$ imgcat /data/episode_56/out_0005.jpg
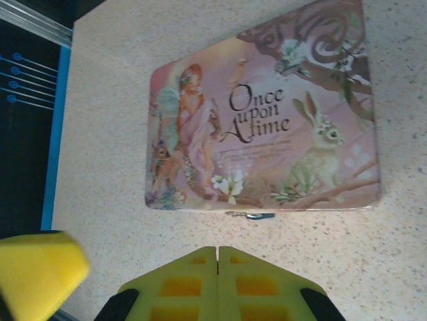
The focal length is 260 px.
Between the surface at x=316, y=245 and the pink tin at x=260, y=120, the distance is 15 cm.
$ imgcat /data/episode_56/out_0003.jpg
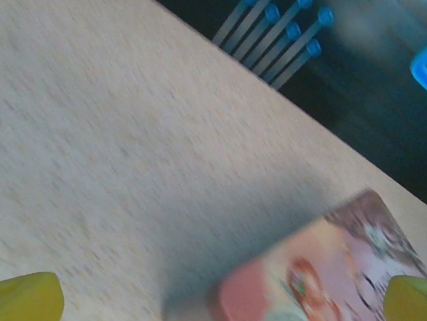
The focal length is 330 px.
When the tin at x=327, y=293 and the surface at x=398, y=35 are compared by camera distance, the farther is the surface at x=398, y=35.
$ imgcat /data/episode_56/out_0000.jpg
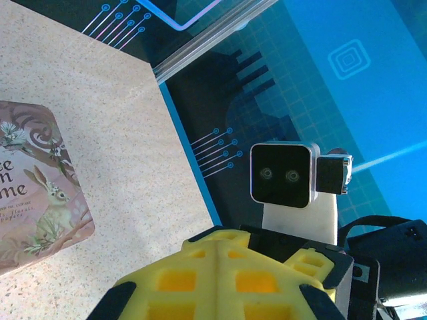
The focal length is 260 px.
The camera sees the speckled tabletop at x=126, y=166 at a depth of 53 cm.
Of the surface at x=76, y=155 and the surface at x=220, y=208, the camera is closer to the surface at x=76, y=155.
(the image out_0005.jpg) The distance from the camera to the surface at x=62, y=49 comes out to 75 cm.
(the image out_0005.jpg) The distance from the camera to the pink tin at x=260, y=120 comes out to 24 cm.
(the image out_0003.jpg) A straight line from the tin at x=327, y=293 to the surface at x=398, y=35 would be 35 cm long.
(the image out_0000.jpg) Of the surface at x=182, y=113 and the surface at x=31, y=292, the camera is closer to the surface at x=31, y=292.
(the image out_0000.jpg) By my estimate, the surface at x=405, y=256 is 19 cm from the camera.
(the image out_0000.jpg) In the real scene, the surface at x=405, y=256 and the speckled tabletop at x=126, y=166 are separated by 47 cm, point to point.
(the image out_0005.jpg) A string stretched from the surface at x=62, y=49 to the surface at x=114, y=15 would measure 27 cm.
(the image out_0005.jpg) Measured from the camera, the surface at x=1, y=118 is 63 cm away.
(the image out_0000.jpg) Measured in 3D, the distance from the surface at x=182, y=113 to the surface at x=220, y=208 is 32 cm.
